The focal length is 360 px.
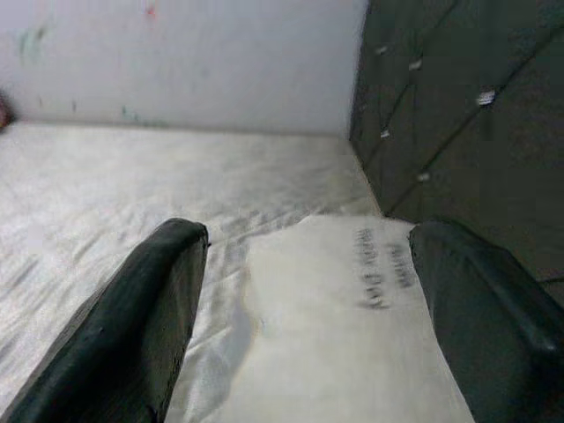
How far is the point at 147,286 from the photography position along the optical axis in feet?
0.217

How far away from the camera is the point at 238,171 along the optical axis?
3.348ft

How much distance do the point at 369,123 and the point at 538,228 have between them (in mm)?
669

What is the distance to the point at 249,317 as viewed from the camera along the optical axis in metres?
0.437

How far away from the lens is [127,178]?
0.965 m

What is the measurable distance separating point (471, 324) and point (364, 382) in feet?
0.894

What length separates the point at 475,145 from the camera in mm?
473

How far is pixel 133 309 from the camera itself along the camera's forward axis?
0.061 meters

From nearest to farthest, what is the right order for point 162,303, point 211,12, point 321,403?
point 162,303
point 321,403
point 211,12

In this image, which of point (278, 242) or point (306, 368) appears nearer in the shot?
point (306, 368)

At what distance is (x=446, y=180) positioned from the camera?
21.47 inches

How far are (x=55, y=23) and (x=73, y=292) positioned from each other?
0.997m

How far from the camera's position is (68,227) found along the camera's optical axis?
2.511ft

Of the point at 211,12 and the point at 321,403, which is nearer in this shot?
the point at 321,403

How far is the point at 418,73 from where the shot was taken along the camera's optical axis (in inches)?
26.30

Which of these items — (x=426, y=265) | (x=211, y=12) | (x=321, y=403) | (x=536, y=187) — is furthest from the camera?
(x=211, y=12)

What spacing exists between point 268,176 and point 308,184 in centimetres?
11.8

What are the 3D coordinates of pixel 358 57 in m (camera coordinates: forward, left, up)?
(1.160, -0.246, 0.491)

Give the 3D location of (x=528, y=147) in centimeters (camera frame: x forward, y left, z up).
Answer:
(37.9, -26.0, 6.5)

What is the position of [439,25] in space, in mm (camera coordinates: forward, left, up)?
(592, -260, 305)

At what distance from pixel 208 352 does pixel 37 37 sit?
1.234 metres

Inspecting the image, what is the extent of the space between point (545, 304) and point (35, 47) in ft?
5.033

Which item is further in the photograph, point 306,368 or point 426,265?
point 306,368
